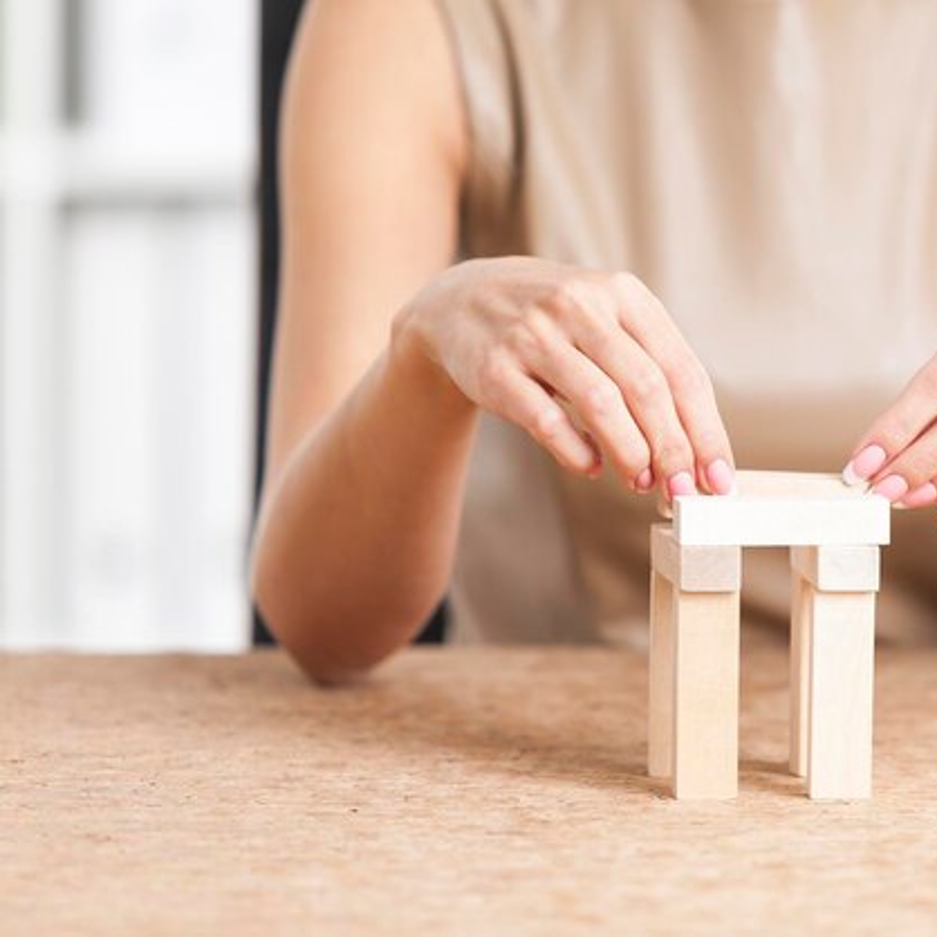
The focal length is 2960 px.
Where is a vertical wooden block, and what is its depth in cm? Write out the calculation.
Pixel: (660, 675)
Edge pixels: (660, 776), (662, 574)
Size in the image = √((662 − 660)² + (776 − 574)²) = 202 px
True size ≈ 7.3 cm
Depth = focal length × true size / size in the image = 2960 × 7.3 / 202 = 107.0 cm
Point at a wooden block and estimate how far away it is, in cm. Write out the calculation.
Pixel: (783, 514)
Edge pixels: (673, 514), (891, 512)
Size in the image = √((891 − 673)² + (514 − 512)²) = 218 px
True size ≈ 7.4 cm
Depth = focal length × true size / size in the image = 2960 × 7.4 / 218 = 100.5 cm
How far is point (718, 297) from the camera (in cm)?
138.3
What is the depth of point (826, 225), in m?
1.391
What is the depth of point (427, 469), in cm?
117.5
